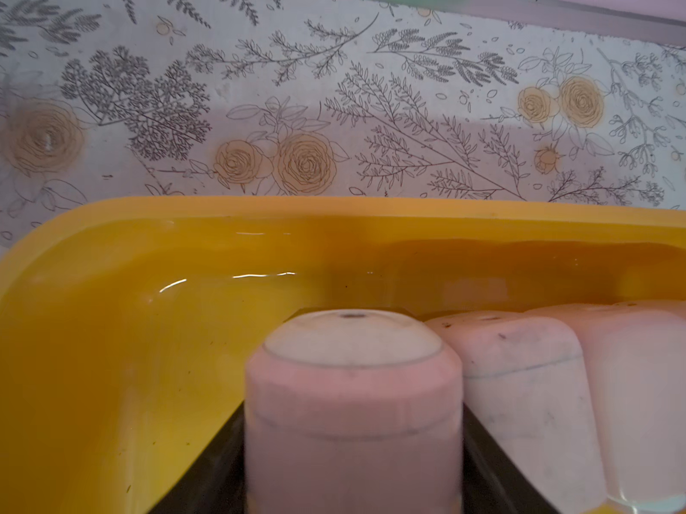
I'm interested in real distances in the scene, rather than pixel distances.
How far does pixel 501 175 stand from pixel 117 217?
0.219 m

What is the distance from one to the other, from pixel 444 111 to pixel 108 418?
260 mm

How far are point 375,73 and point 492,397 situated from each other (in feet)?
0.623

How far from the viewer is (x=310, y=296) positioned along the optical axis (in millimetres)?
175

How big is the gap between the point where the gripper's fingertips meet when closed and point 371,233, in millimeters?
69

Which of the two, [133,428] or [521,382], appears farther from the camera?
[133,428]

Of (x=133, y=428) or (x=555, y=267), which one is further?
(x=555, y=267)

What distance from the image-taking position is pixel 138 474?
0.156 meters

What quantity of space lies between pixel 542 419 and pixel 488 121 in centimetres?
17.9

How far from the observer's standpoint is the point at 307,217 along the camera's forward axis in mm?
111

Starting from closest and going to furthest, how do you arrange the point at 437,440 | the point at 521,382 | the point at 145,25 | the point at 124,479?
the point at 437,440, the point at 521,382, the point at 124,479, the point at 145,25

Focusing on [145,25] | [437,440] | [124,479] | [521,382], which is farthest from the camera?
[145,25]

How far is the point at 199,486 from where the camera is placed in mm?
65

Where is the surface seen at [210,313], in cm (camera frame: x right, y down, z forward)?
(-7.6, 3.0, 16.7)

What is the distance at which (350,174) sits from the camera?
0.613 ft

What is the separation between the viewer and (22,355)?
4.21 inches

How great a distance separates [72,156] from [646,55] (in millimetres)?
417

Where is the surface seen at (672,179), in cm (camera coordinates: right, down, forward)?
(25.8, -5.6, 22.1)

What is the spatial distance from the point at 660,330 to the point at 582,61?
20.5 cm

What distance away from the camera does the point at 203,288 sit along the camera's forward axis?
16.7cm

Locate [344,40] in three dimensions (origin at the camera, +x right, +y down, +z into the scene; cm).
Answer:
(0.1, -13.7, 19.3)

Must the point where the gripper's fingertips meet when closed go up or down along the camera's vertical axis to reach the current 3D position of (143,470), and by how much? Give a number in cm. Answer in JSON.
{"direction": "down", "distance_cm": 5.7}

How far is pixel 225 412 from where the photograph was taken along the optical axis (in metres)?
0.164

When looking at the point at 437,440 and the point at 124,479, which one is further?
the point at 124,479

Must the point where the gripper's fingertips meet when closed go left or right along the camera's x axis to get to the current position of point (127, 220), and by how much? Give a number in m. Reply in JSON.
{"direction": "left", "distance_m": 0.078}

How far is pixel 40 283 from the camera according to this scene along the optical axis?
0.345ft

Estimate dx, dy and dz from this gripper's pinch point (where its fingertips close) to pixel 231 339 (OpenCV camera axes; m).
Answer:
(-0.066, -0.005, 0.072)
